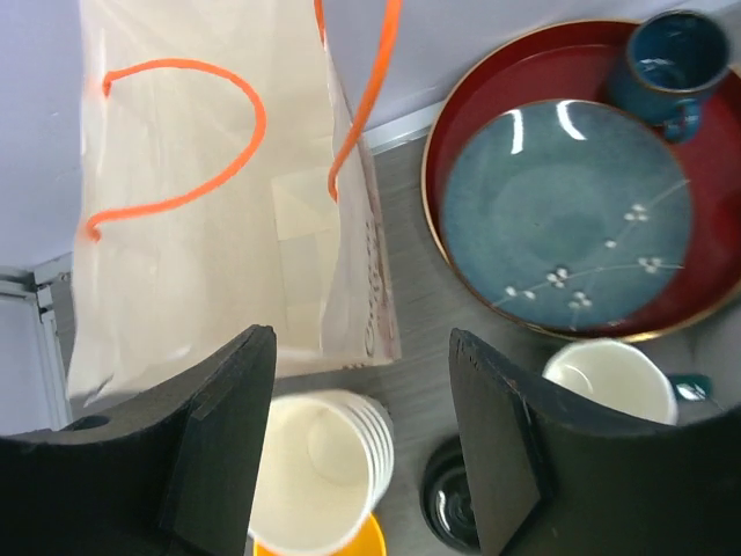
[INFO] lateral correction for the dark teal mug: right
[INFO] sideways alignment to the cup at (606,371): 162 mm to the right
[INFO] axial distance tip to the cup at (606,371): 65 mm
